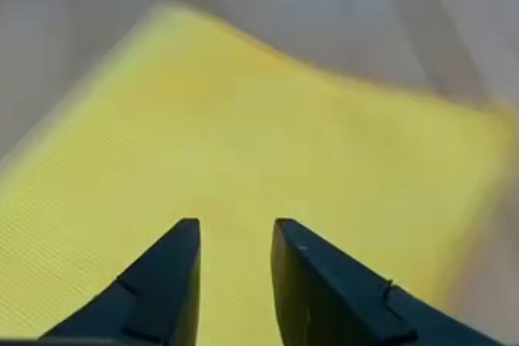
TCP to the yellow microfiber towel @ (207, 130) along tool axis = 5.7 in.
